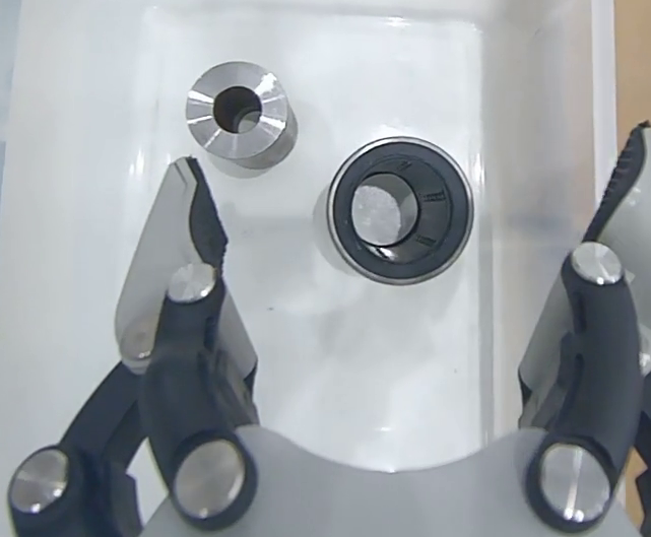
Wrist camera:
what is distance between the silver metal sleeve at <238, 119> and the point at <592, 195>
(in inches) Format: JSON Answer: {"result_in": 5}
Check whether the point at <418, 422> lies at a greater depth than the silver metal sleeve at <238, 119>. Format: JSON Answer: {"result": true}
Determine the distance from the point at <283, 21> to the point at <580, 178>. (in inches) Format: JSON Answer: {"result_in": 6}
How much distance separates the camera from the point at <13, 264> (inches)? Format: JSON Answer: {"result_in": 7}
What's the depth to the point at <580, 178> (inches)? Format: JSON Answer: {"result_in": 6}
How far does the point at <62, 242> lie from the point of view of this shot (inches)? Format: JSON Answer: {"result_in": 9}
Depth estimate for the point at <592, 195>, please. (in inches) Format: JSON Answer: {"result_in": 6}
